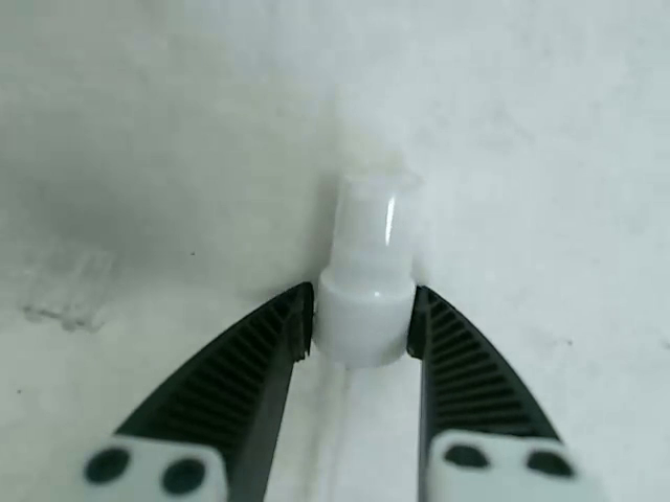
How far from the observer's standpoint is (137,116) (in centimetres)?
11.7

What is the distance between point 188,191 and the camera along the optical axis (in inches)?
4.91

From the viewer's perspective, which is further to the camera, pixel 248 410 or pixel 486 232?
pixel 486 232

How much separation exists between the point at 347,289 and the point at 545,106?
0.219 ft

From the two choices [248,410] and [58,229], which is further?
[58,229]

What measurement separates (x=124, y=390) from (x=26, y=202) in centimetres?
6.4

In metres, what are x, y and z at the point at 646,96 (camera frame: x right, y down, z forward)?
(0.074, -0.038, 0.116)

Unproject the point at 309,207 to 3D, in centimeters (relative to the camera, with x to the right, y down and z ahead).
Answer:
(-0.9, -1.2, 12.7)

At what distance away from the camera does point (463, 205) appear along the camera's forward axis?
127 mm

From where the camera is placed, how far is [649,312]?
0.139 m

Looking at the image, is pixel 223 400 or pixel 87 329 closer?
pixel 223 400

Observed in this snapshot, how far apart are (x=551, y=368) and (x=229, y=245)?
0.343ft

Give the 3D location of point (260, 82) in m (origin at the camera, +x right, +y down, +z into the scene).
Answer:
(-0.020, -0.041, 0.114)

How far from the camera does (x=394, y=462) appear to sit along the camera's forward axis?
0.161m

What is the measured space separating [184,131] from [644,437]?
172 mm

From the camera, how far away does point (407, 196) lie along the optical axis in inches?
4.73

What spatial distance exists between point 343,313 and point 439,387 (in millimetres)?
34

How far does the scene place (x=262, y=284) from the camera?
136 mm

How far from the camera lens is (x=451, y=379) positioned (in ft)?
0.320

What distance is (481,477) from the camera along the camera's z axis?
7.3cm

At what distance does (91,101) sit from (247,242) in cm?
5.1
